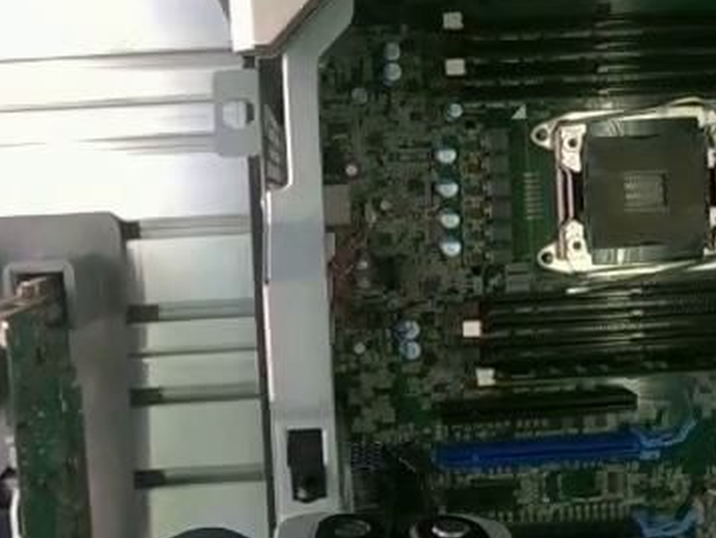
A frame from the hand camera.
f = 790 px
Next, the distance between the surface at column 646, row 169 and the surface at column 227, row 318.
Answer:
20.6cm.
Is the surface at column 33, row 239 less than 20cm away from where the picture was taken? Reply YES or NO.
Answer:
NO.
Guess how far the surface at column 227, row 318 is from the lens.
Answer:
37.7cm.
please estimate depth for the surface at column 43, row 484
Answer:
31.4cm.
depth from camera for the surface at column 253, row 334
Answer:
37.8cm.
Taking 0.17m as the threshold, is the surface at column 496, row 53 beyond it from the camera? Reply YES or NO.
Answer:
YES.
